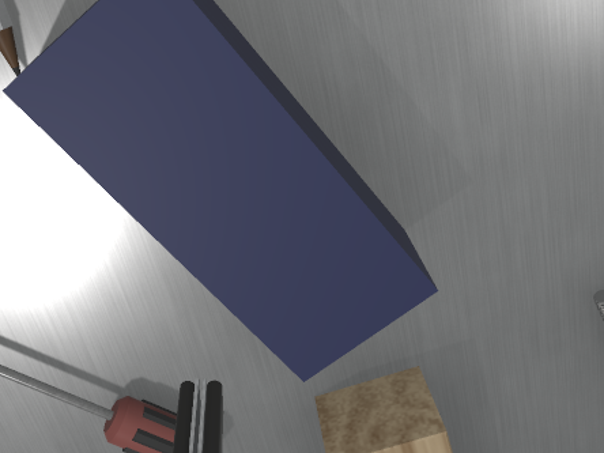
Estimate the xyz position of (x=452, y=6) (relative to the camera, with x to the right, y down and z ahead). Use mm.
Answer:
(51, -75, 235)

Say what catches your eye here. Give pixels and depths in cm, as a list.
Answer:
- screwdriver [124, 418]: 27.7 cm
- block [223, 166]: 20.4 cm

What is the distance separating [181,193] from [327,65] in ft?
0.238

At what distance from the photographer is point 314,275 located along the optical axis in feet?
0.737

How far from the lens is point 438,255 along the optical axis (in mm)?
279

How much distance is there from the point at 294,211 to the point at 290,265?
0.77 inches

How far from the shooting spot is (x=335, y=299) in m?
0.230

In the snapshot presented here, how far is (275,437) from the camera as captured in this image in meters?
0.314

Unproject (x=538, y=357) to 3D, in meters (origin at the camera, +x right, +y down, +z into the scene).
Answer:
(0.103, 0.057, 0.309)

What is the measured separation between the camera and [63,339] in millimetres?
277

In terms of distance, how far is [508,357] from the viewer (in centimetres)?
30.7

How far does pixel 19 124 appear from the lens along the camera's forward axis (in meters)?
0.235

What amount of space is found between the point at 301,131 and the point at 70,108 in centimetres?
6.7

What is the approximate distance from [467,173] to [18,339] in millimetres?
191

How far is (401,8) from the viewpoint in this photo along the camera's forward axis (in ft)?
0.765
